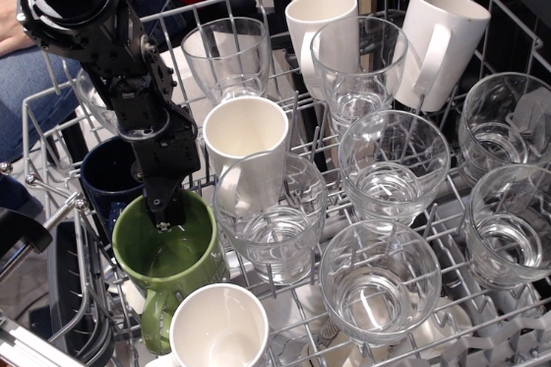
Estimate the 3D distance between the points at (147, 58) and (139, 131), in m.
0.068
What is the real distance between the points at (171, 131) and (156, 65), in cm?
5.4
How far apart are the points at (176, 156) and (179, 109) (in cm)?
3.7
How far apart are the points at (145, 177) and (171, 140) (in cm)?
4.4
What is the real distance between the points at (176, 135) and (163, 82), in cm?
4.2
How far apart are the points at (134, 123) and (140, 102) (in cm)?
2.1
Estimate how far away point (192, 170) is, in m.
0.484
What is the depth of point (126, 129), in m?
0.448
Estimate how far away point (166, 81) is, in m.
0.449
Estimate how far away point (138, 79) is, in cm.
43.8
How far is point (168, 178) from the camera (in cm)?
47.7
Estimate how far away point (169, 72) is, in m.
0.458
